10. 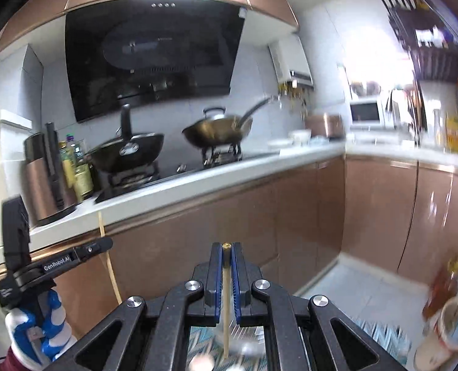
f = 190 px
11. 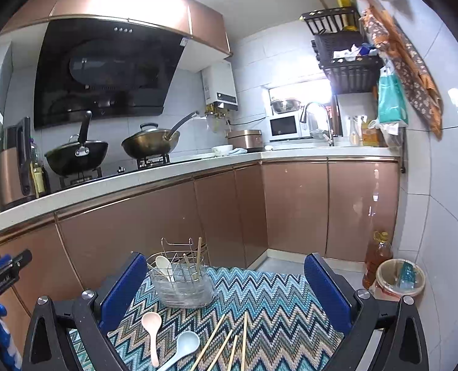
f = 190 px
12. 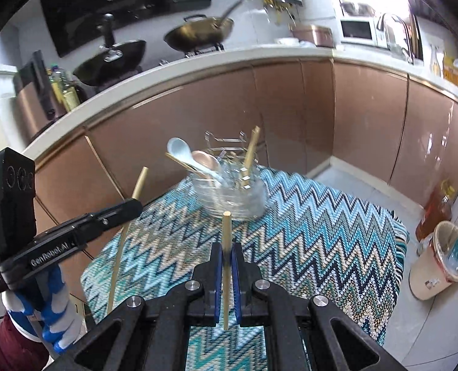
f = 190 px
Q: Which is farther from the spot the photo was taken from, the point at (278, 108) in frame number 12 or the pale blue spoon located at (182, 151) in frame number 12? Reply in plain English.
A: Between the point at (278, 108) in frame number 12 and the pale blue spoon located at (182, 151) in frame number 12, the greater distance from the camera belongs to the point at (278, 108) in frame number 12.
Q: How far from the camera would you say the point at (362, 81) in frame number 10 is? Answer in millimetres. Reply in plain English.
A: From where the picture was taken, the point at (362, 81) in frame number 10 is about 1024 mm away.
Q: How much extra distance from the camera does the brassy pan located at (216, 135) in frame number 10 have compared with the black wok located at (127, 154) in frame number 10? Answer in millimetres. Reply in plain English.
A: The depth offset of the brassy pan located at (216, 135) in frame number 10 relative to the black wok located at (127, 154) in frame number 10 is 192 mm.
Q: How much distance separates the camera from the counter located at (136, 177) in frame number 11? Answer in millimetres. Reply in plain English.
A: The depth of the counter located at (136, 177) in frame number 11 is 582 mm.
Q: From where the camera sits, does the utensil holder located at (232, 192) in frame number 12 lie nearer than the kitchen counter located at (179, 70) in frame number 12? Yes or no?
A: yes
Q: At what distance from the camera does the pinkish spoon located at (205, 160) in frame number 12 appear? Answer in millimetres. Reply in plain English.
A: By my estimate, the pinkish spoon located at (205, 160) in frame number 12 is 373 mm from the camera.
